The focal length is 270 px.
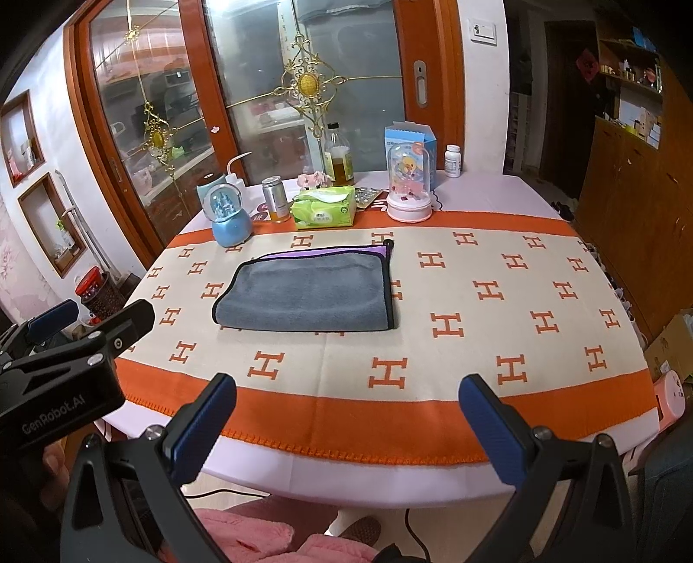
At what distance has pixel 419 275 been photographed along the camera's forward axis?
45.3 cm

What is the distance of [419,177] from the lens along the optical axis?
1.653 feet

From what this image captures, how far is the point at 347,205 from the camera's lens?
0.543 meters

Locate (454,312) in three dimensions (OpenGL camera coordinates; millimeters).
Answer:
(166, -23, -387)

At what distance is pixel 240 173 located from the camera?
0.872 m

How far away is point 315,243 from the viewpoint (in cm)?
55.6

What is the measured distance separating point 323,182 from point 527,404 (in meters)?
0.670

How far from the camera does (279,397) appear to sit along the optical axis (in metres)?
0.328

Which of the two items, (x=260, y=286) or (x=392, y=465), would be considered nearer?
(x=392, y=465)

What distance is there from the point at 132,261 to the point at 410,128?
1.645 metres

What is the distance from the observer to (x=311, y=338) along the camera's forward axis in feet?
1.280

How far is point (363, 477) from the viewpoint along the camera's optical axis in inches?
9.75

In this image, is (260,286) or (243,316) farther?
(260,286)

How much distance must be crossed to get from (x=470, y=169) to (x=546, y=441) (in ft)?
3.090

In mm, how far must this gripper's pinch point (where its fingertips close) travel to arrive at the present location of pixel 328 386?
221

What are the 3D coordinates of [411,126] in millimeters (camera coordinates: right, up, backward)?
(162, 435, -558)

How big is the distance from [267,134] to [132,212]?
3.028 feet

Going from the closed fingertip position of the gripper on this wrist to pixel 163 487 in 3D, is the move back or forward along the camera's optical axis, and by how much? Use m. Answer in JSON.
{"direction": "back", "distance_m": 0.086}

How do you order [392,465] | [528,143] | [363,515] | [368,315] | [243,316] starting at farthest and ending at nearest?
[528,143]
[363,515]
[243,316]
[368,315]
[392,465]

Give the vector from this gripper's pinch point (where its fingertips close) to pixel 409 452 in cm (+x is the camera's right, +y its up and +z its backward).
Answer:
(7.0, -14.0, -13.1)

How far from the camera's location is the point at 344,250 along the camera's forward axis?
1.694 feet

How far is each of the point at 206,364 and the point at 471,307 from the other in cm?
43.5

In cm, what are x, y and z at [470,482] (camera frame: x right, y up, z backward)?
(13.8, -20.8, -22.1)

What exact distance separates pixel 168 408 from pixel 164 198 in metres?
1.184

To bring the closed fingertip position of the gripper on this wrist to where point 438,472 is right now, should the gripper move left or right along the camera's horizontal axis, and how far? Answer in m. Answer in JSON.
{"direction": "right", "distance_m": 0.101}

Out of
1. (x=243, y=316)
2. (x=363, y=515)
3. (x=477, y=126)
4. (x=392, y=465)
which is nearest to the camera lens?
(x=392, y=465)

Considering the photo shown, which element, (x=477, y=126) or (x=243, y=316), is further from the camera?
(x=477, y=126)
